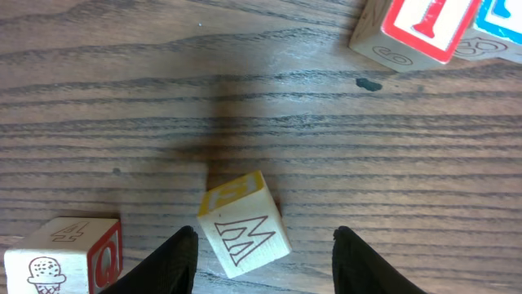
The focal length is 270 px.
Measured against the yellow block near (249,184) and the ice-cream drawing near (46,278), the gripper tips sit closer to the yellow block.
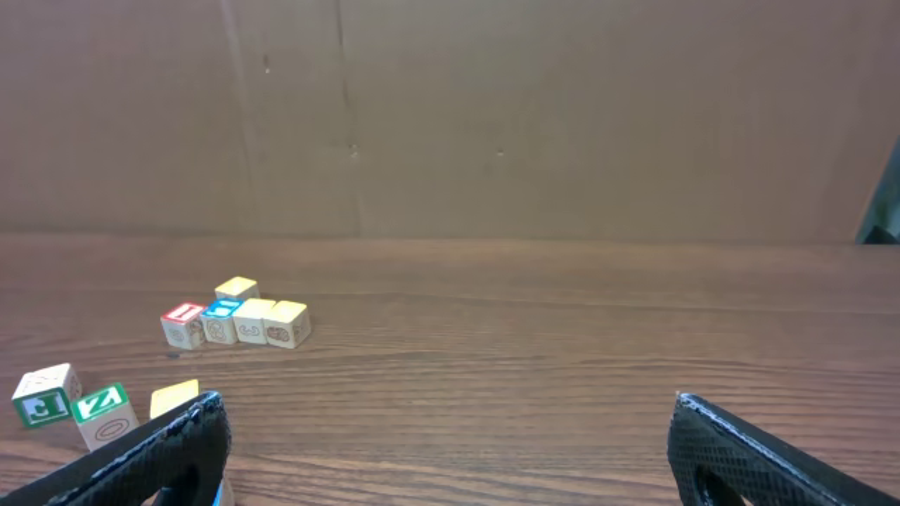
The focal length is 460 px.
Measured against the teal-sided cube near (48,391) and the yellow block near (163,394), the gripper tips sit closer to the yellow block.
